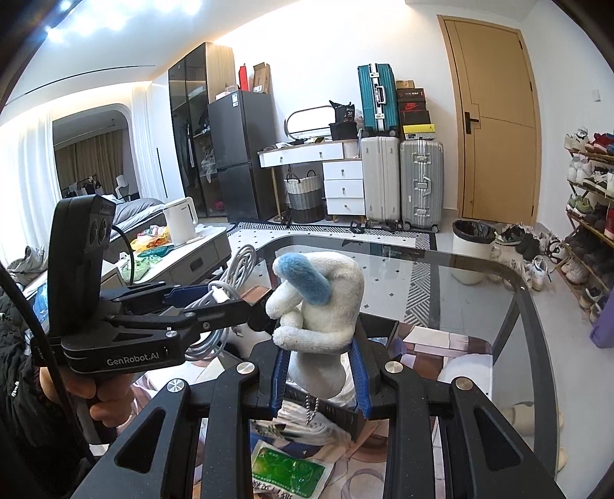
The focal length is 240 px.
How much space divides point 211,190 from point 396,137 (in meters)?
2.179

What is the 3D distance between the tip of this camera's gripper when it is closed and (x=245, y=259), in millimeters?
119

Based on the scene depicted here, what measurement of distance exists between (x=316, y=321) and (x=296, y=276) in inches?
1.02

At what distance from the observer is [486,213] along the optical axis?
1.891 metres

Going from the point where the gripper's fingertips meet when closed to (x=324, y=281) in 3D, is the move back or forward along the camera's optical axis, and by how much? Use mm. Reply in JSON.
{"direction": "back", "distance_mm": 36}

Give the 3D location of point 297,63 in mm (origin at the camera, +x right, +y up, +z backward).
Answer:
(-228, 2145, -1807)

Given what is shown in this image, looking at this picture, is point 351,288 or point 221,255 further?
point 221,255

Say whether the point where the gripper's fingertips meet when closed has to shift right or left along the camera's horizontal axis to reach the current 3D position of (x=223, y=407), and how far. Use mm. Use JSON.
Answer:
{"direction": "left", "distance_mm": 29}

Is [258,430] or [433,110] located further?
[433,110]

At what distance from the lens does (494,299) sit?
1.244 ft

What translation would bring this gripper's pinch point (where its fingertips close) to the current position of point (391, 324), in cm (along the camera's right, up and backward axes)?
(7.8, -2.7, -11.4)

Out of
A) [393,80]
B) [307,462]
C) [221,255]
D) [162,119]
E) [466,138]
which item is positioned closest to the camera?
[307,462]

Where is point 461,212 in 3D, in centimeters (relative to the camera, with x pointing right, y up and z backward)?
(143.4, 53.6, -200.5)

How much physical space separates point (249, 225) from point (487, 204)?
247.2cm

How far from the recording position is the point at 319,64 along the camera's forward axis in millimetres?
1740

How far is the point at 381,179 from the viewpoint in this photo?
1.739 m

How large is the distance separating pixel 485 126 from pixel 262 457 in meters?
2.547

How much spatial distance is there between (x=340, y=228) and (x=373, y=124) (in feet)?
3.073

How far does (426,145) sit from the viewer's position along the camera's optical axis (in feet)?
4.751

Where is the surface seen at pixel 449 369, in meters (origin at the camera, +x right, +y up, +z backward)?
(0.167, -0.132, -0.247)

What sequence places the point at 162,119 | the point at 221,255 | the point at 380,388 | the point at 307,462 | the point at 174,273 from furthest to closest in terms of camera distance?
the point at 162,119 > the point at 221,255 > the point at 174,273 > the point at 307,462 > the point at 380,388

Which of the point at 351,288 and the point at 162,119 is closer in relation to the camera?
the point at 351,288

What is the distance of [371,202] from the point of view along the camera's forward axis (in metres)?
1.876

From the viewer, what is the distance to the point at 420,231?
1.809 metres

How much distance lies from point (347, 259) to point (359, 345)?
0.037 m

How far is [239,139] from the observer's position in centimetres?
200.6

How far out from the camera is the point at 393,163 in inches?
64.53
